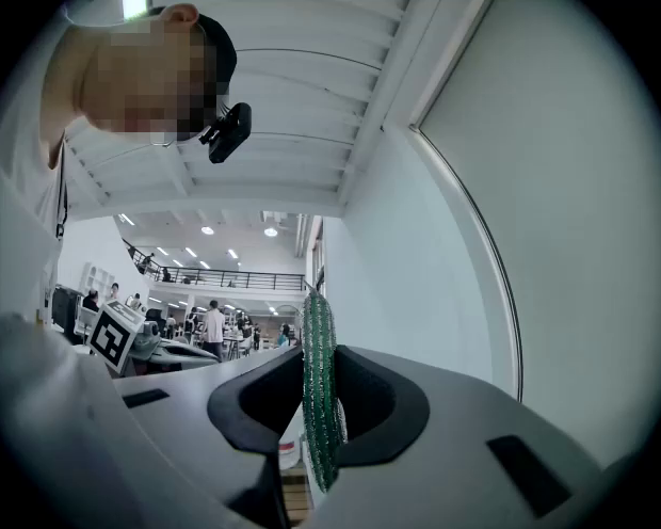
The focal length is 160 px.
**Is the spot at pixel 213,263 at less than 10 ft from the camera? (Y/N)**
N

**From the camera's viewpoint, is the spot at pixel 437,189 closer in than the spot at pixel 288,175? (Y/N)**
Y

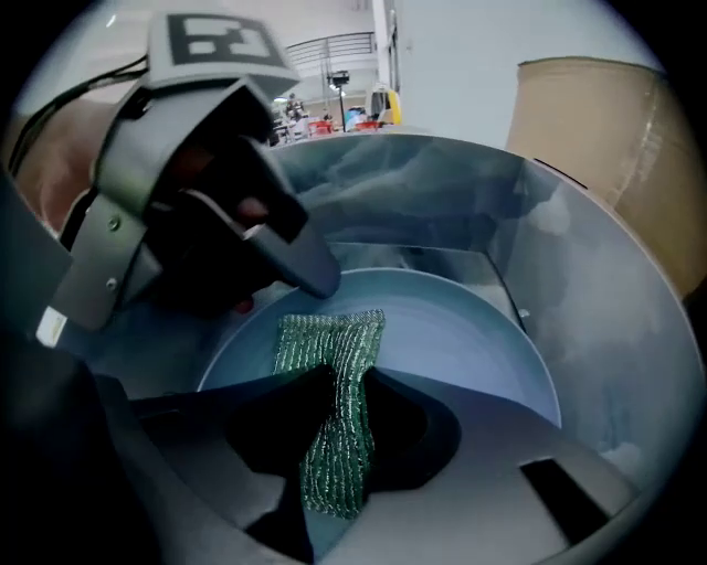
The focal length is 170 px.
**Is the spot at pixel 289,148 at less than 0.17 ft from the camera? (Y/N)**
N

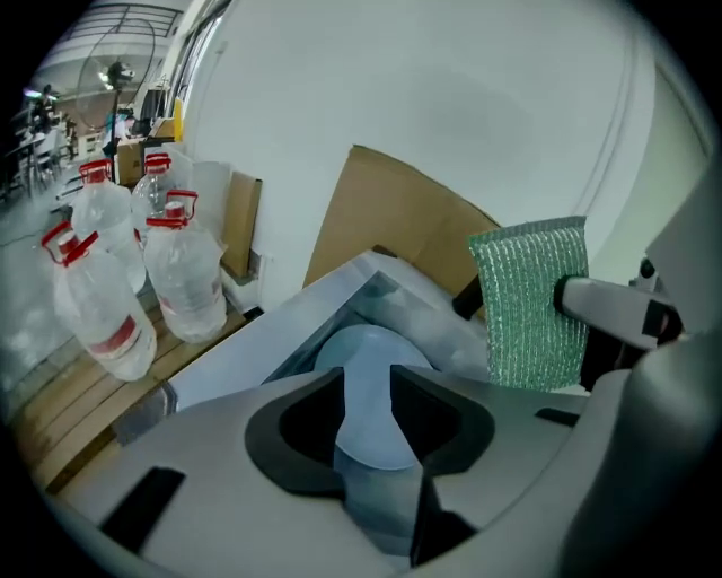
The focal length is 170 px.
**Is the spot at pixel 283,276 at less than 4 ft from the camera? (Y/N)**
Y

